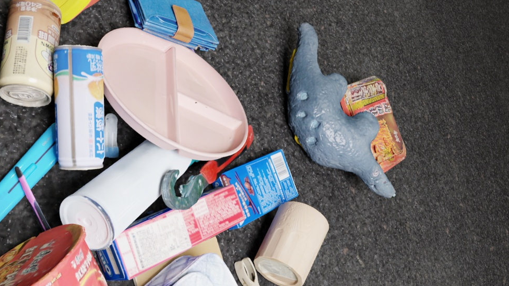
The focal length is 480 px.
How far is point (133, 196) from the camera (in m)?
0.54
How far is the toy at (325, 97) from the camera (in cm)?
85.5
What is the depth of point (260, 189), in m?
0.74
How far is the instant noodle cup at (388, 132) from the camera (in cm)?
96.0
